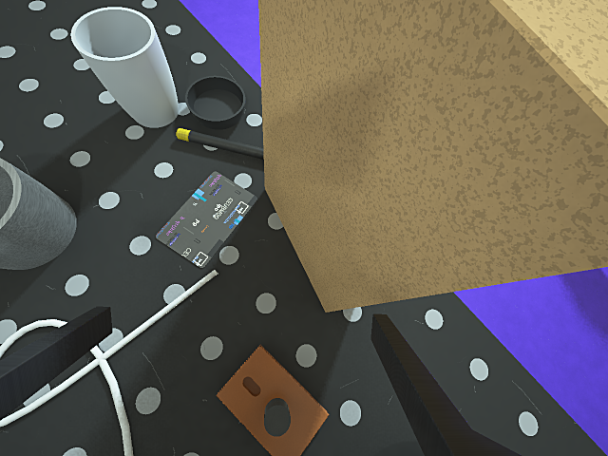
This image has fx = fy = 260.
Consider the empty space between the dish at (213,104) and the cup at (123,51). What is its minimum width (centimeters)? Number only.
0.8

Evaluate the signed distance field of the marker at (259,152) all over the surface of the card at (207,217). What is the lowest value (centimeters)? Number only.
2.5

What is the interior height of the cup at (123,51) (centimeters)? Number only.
7.8

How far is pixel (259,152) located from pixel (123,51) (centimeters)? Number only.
15.3

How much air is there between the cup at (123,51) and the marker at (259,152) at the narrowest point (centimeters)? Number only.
1.6

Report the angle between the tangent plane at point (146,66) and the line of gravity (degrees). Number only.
1

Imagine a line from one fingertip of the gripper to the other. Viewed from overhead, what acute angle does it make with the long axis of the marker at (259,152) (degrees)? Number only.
10

